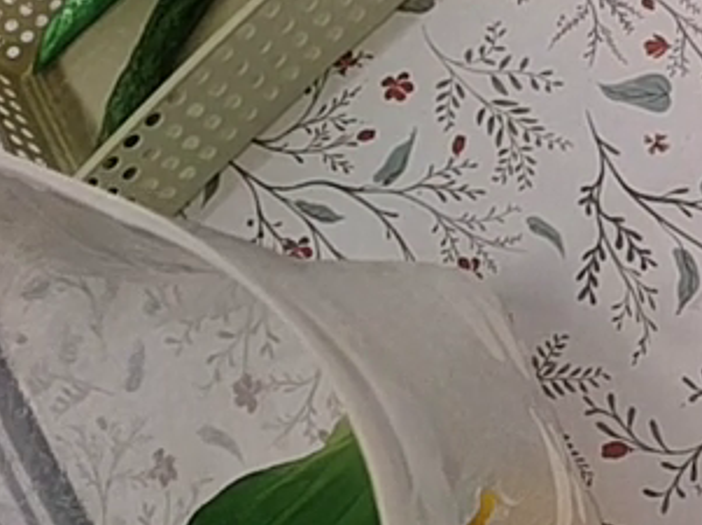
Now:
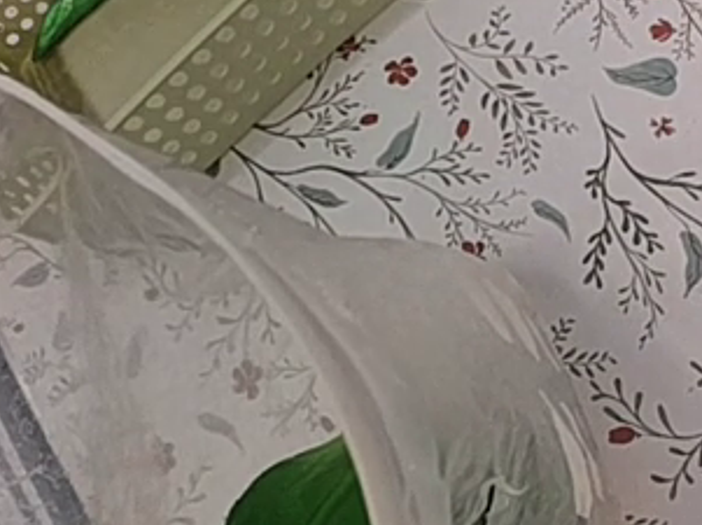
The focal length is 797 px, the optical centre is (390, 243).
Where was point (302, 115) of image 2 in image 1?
[299, 130]
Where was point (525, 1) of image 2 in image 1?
[521, 16]
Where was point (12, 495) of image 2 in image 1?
[16, 501]
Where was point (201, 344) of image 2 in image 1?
[202, 358]
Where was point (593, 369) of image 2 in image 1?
[587, 385]
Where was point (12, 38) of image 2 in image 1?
[13, 51]
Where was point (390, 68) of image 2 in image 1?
[387, 84]
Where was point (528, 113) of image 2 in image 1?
[523, 129]
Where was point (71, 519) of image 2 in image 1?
out of view
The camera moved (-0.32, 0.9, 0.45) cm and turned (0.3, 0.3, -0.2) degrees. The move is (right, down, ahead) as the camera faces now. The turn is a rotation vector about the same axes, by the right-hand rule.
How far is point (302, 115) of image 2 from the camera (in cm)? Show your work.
Same point in image 1: (299, 130)
Lens distortion: small
Without the rotation = (299, 130) rotated by (-0.3, -0.3, 0.2) degrees = (295, 134)
Disparity in y = 134 - 115 = 19 px
Pixels from centre = 134 - 243 = -109 px
Depth = (focal length × move down - pixels from centre × move ahead) / disparity = (797 × 0.9 - (-109) × 0.45) / 19 = (717.3 - (-49.05)) / 19 = 766.35 / 19 = 40.3 cm
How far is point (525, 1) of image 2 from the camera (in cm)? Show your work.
Same point in image 1: (521, 16)
Lens distortion: too large to triangulate
Estimated depth ≈ 37.7 cm
